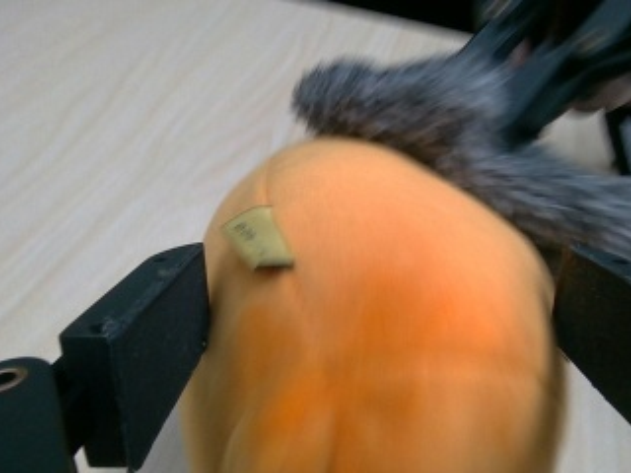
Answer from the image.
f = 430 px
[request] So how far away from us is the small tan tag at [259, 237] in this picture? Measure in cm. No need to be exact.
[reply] 10 centimeters
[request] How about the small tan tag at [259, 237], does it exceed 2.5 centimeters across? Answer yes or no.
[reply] no
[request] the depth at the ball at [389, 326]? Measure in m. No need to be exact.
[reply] 0.09 meters
